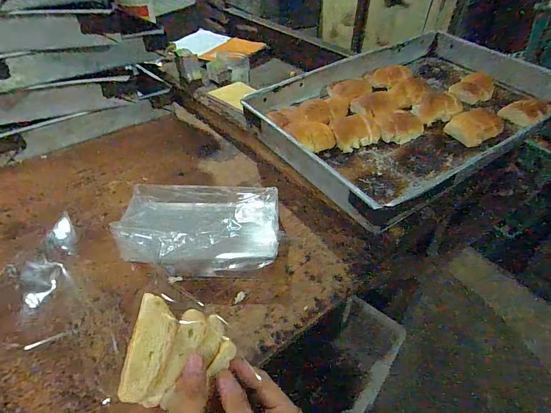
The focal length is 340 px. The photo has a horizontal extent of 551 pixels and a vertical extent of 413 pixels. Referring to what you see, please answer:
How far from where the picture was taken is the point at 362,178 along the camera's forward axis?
56.9cm

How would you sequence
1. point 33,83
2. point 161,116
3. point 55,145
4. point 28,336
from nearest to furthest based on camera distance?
point 28,336 → point 33,83 → point 55,145 → point 161,116

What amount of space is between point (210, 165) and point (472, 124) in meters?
0.52

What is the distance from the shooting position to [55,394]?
14.77 inches

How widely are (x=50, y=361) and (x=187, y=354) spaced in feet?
0.70

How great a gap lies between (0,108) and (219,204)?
45.8 cm

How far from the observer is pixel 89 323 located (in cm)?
44.2

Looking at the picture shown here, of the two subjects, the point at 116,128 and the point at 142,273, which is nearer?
the point at 142,273

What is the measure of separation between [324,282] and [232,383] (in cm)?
21.7

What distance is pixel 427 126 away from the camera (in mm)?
650

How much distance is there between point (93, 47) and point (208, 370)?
655mm

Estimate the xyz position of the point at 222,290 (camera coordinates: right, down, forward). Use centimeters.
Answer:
(-7.1, 11.6, 46.6)

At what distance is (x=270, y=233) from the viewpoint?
490 millimetres

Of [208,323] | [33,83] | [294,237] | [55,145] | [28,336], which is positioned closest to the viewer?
[208,323]

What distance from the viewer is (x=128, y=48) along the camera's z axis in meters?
0.73

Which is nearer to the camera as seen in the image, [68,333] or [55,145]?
[68,333]

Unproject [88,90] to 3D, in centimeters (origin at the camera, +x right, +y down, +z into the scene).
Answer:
(-37.7, -23.5, 71.8)

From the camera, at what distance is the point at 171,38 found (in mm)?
799

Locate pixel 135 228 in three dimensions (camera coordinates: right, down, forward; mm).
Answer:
(-196, 31, 493)

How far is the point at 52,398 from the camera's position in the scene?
14.68 inches

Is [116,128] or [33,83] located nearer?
[33,83]

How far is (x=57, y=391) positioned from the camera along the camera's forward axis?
0.38 meters

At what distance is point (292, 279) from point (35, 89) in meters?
0.60
